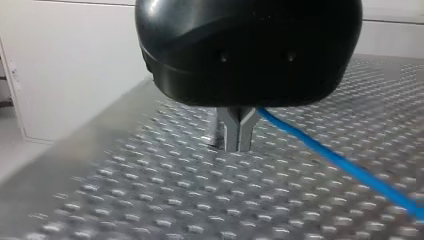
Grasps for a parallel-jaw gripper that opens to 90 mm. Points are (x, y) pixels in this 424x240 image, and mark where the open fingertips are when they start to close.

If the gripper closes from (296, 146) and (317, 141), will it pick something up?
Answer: Yes

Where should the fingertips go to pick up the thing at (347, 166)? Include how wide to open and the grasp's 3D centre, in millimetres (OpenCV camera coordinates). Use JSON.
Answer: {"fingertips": [[314, 163], [341, 153]], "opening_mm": 35, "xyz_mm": [96, 24, 260]}

